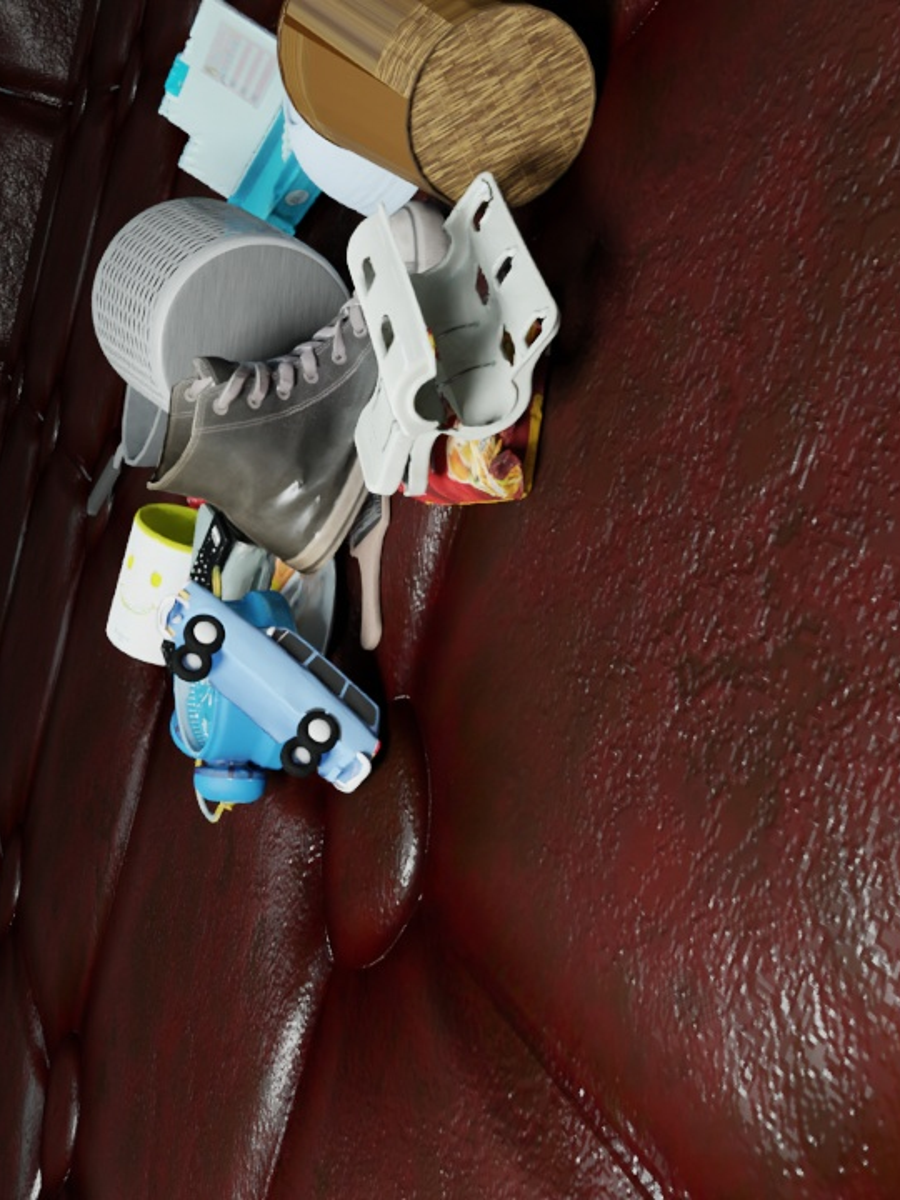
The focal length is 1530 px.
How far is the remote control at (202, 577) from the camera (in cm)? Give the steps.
Opposite edges: (225, 519), (175, 677)
True size parallel to the image plane ~ 12.0 cm
Size in the image = sqrt((225 - 175)**2 + (677 - 519)**2) = 166 px
Distance from the camera = focal length * true size / size in the image = 1530 * 12.0 / 166 = 110.6 cm
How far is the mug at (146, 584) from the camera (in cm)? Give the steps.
Opposite edges: (172, 503), (132, 658)
True size parallel to the image plane ~ 12.9 cm
Size in the image = sqrt((172 - 132)**2 + (658 - 503)**2) = 160 px
Distance from the camera = focal length * true size / size in the image = 1530 * 12.9 / 160 = 123.4 cm
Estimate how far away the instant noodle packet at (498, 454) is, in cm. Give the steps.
Opposite edges: (532, 376), (531, 490)
True size parallel to the image plane ~ 5.9 cm
Size in the image = sqrt((532 - 531)**2 + (490 - 376)**2) = 114 px
Distance from the camera = focal length * true size / size in the image = 1530 * 5.9 / 114 = 79.2 cm
